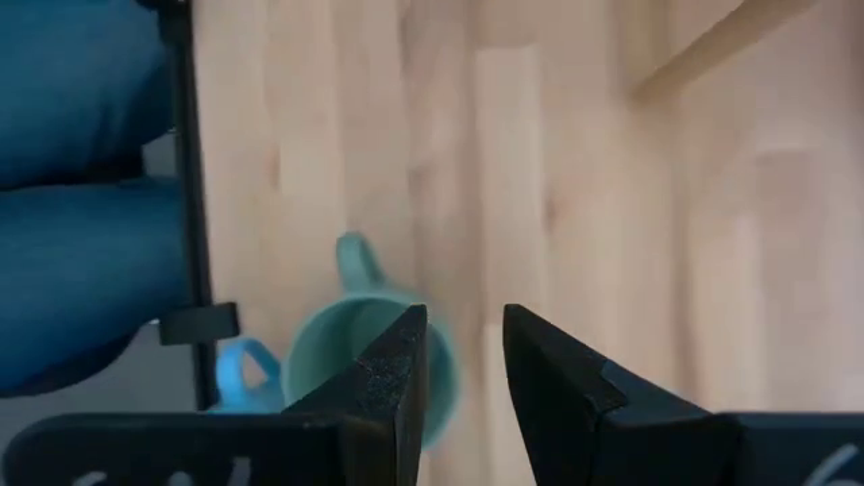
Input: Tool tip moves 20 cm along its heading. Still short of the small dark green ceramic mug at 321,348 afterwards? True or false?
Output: False.
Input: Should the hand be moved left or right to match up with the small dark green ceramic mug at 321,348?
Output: My answer: left.
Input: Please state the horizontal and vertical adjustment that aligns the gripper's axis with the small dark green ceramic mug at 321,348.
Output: Go 7.1 cm to the left and 8.8 cm down.
